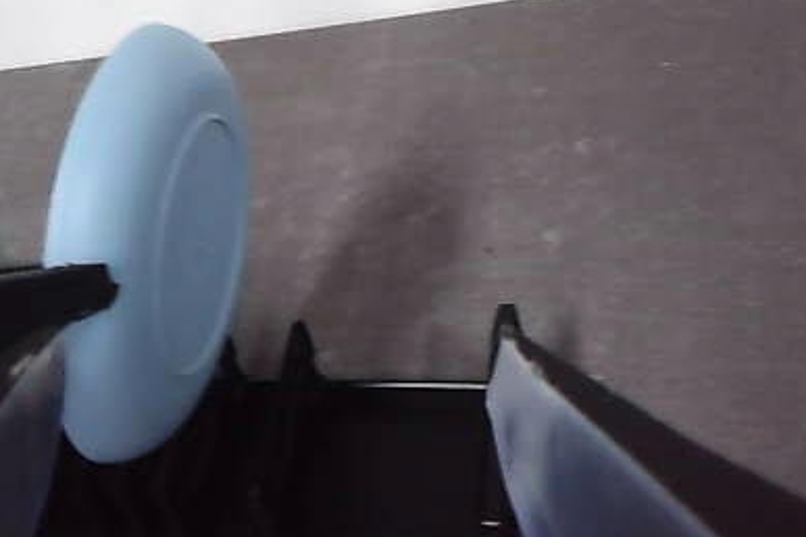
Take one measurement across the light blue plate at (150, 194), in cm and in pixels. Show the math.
Actual size ≈ 18.6 cm
Opposite edges: (120, 459), (169, 27)
Apparent size = √((169 - 120)² + (459 - 27)²) = 435 px
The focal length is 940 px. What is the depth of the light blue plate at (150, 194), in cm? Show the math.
Distance = focal length · actual size / apparent size = 940 · 18.6 / 435 = 40.2 cm
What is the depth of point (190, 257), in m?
0.415
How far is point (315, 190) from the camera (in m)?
0.697
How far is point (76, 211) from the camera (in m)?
0.362
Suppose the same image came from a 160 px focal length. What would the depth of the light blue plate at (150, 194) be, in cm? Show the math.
Distance = focal length · actual size / apparent size = 160 · 18.6 / 435 = 6.8 cm
